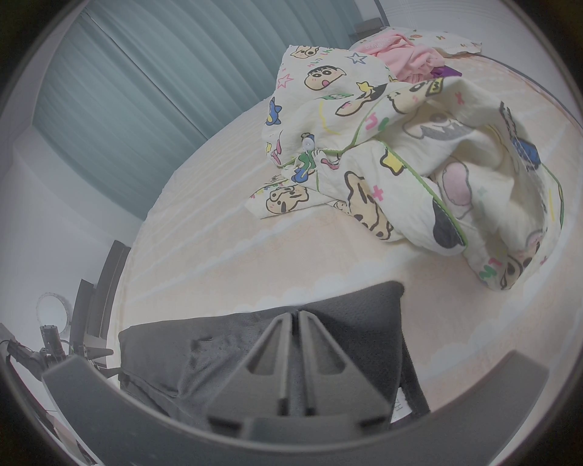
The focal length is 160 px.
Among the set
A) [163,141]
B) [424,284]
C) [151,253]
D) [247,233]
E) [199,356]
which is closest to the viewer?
[424,284]

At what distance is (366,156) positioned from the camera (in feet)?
0.279

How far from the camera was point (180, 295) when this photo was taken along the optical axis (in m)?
0.199

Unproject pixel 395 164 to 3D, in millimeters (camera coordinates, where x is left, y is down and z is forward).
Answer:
(-60, -40, 76)

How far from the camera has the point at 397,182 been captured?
0.075 metres

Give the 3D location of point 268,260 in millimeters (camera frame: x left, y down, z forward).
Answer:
(23, 27, 154)

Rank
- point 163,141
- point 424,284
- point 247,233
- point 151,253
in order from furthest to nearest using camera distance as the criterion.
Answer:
point 163,141
point 151,253
point 247,233
point 424,284

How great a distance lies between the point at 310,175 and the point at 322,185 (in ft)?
0.071

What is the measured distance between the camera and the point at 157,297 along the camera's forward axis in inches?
9.29

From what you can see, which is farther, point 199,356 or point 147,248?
point 147,248

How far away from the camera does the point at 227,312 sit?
0.473 ft

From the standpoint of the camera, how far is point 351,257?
0.384 feet

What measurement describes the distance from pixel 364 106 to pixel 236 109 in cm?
141.6

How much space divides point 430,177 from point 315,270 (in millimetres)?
105

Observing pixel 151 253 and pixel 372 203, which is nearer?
pixel 372 203

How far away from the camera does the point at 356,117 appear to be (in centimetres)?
9.7

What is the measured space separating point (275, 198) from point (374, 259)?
11.4cm

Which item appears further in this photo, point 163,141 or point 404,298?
point 163,141

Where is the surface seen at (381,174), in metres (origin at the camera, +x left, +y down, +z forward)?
(-0.051, -0.033, 0.080)

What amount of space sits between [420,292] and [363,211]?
67 millimetres

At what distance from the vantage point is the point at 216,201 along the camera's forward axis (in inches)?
11.19

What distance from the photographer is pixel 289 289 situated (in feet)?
0.421

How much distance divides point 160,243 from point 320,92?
19.39 inches
